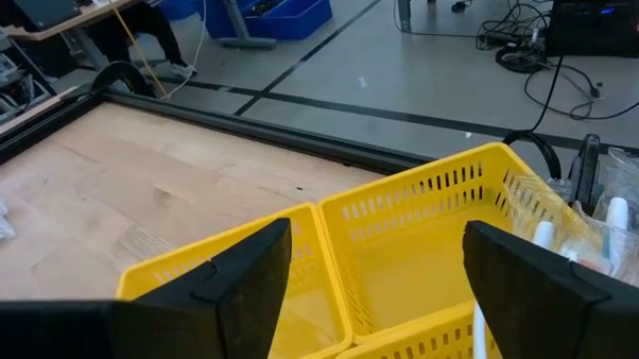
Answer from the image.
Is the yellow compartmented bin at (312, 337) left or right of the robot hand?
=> left
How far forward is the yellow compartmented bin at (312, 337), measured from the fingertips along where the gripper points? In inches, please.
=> 3.7
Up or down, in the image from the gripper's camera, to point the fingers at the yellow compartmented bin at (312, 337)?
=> down
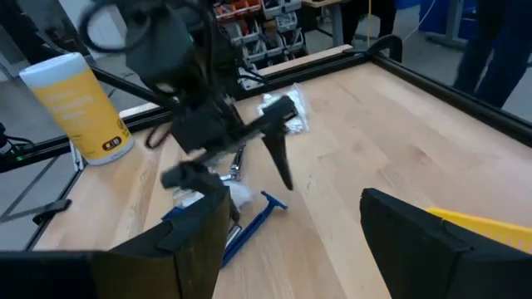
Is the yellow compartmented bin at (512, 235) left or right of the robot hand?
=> right
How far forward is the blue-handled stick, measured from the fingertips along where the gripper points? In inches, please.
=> 7.1
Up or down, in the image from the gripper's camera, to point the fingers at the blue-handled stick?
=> down
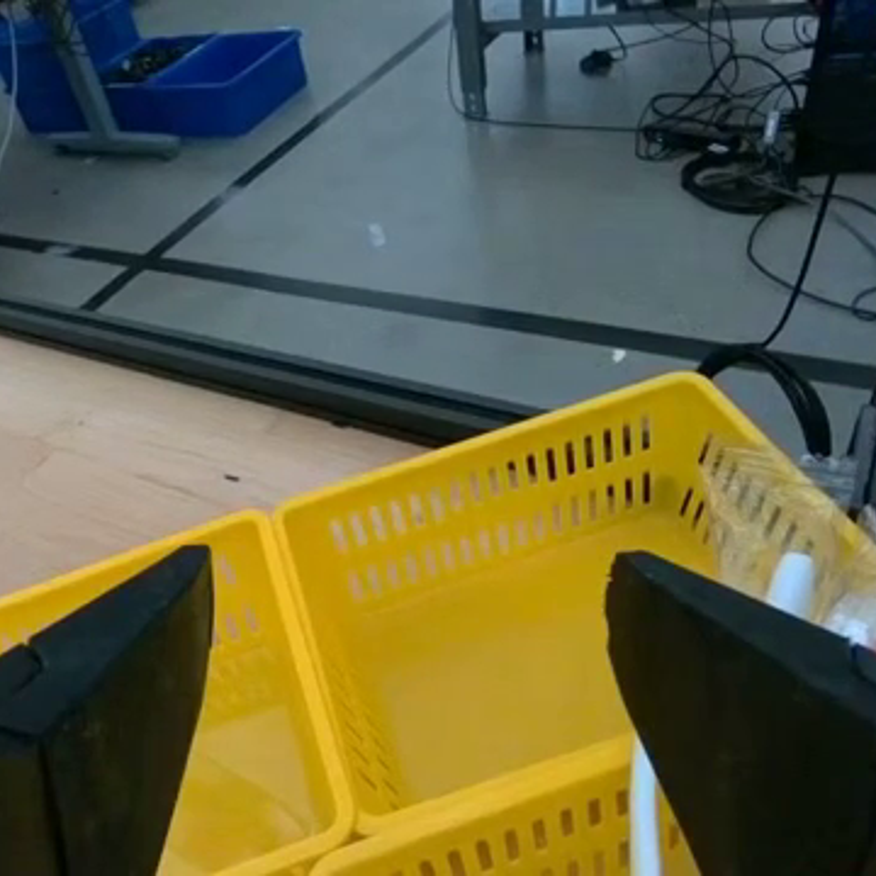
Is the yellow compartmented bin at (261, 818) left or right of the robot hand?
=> left
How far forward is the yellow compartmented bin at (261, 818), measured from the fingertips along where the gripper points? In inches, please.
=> 3.7
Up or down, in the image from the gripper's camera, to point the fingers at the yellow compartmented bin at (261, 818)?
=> down
